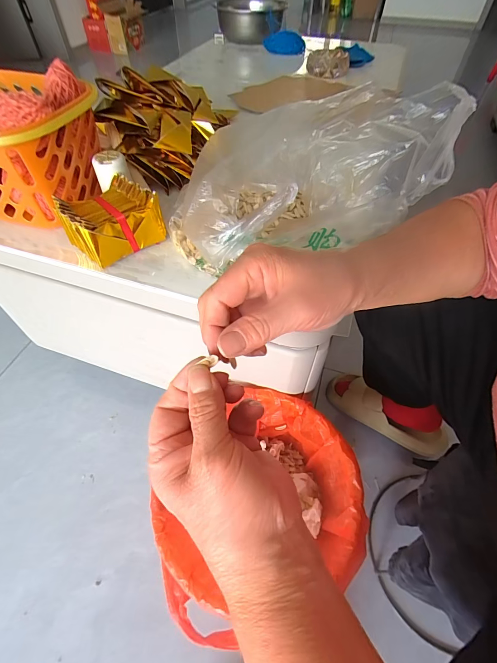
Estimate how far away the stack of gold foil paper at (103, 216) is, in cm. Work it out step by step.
Edge pixels: (65, 233), (159, 199)
True size ≈ 13.9 cm
Size in pixels = √((159 - 65)² + (233 - 199)²) = 100 px
Focal length ≈ 320 px
Depth = focal length · true size / size in pixels = 320 · 13.9 / 100 = 44.5 cm
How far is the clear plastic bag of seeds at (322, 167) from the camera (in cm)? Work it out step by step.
Edge pixels: (172, 214), (456, 140)
True size ≈ 38.0 cm
Size in pixels = √((456 - 172)² + (214 - 140)²) = 293 px
Depth = focal length · true size / size in pixels = 320 · 38.0 / 293 = 41.5 cm
